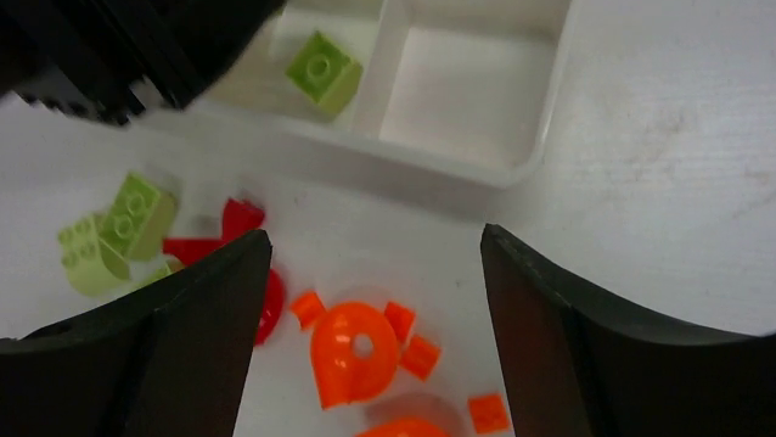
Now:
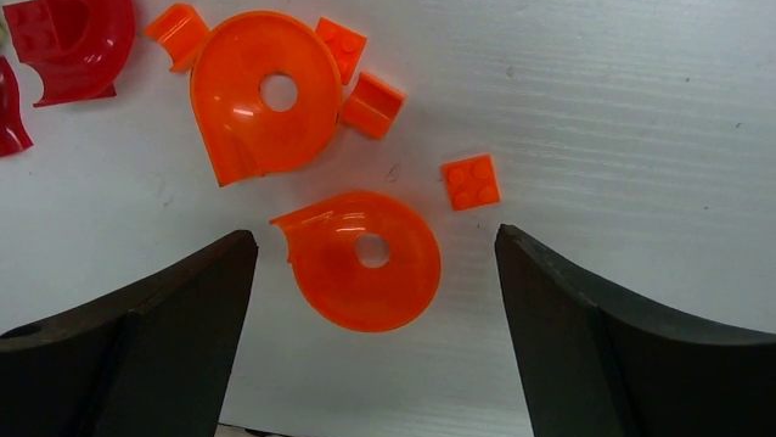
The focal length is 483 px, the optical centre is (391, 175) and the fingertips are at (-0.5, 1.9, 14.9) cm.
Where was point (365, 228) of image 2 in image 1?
out of view
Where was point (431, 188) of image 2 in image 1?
[460, 417]
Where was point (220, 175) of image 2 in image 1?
[323, 402]
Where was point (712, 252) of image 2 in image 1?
out of view
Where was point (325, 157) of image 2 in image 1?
[390, 392]
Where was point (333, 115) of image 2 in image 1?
[394, 363]
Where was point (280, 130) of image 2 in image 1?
[361, 373]
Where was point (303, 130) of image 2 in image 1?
[374, 373]
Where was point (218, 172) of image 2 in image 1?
[322, 400]
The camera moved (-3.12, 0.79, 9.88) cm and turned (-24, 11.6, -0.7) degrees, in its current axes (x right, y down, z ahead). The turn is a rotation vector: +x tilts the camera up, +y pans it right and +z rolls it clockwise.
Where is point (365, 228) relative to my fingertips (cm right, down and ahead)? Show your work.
Same point in image 1: out of view, so can't triangulate
Depth ≈ 16.3 cm
Right of the camera = (x - centre x) * depth / focal length = (365 - 391) * 16.3 / 483 = -0.9 cm
Down from the camera = (y - centre y) * depth / focal length = (228 - 175) * 16.3 / 483 = 1.8 cm
From the fingertips = (right, down, depth) - fingertips = (-0.9, 1.8, 16.3) - (-0.5, 1.9, 14.9) = (-0.4, -0.1, 1.4) cm
If I closed now, would that point be between the fingertips? maybe
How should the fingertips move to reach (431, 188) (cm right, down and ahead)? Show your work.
Same point in image 1: (460, 417)
Lens distortion: small
Without the rotation = (460, 417) rotated by (24, -11.6, 0.7) degrees = (357, 196)
Disparity in x = 357 - 431 = -74 px
Pixels from centre = 357 - 391 = -34 px
Depth = (focal length * move right - pixels from centre * move ahead) / disparity = (483 * (-3.12) - (-34) * 9.88) / (-74) = (-1506.96 - (-335.92)) / (-74) = -1171.04 / (-74) = 15.8 cm
Right of the camera = (x - centre x) * depth / focal length = (431 - 391) * 15.8 / 483 = 1.3 cm
Down from the camera = (y - centre y) * depth / focal length = (188 - 175) * 15.8 / 483 = 0.4 cm
From the fingertips = (right, down, depth) - fingertips = (1.3, 0.4, 15.8) - (-0.5, 1.9, 14.9) = (1.8, -1.5, 0.9) cm
If I closed now, would that point be between the fingertips? no
